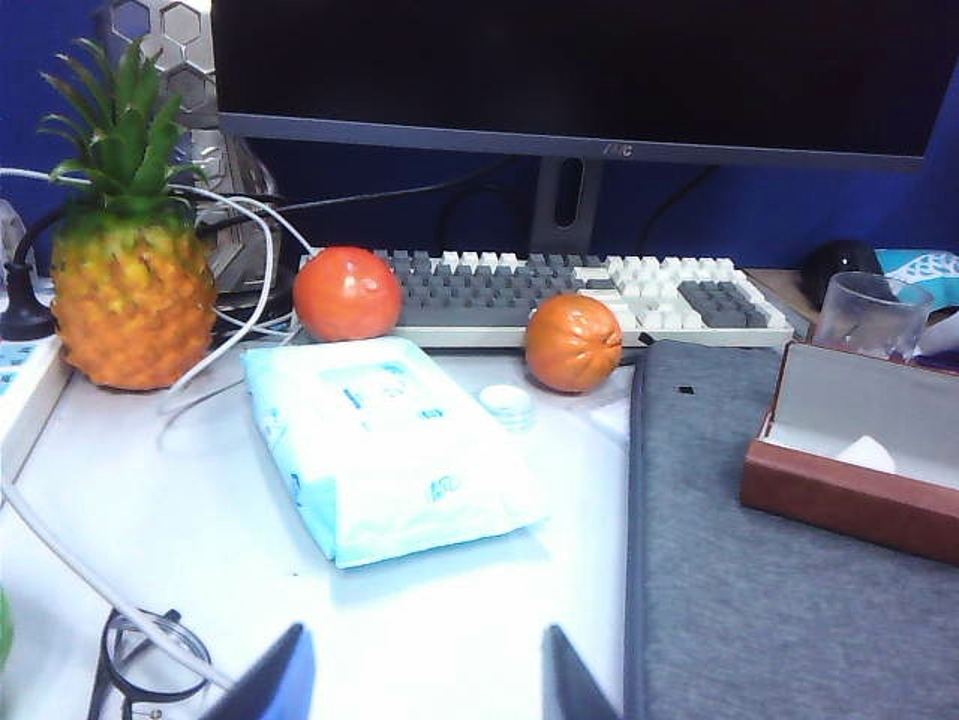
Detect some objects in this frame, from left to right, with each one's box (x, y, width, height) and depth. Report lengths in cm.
- pineapple: [42, 39, 174, 351]; 43.7 cm
- black eyeglasses: [87, 609, 124, 111]; 27.9 cm
- black computer monitor: [211, 0, 748, 170]; 58.4 cm
- white wet wipes pack: [243, 338, 301, 229]; 35.7 cm
- red tomato: [294, 246, 109, 94]; 47.3 cm
- white gray keyboard: [376, 250, 418, 98]; 58.7 cm
- gray desk mat: [625, 342, 334, 378]; 31.1 cm
- black computer mouse: [800, 238, 83, 71]; 69.7 cm
- clear plastic cup: [812, 272, 122, 90]; 55.0 cm

